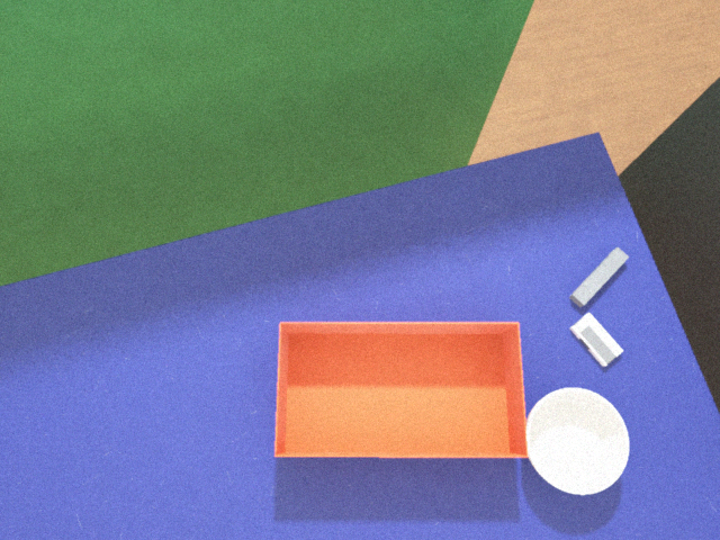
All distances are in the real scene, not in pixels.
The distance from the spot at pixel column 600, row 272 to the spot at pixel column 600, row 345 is 9.1 cm.
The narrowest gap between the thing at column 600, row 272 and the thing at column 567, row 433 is 10.9 cm.
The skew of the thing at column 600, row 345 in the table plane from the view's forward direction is 37 degrees.
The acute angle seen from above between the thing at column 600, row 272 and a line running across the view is 45 degrees.
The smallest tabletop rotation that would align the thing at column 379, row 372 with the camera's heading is 89 degrees.
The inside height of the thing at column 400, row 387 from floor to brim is 7.1 cm.
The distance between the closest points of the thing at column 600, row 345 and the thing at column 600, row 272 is 1.1 cm.
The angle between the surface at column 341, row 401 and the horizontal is 0 degrees.
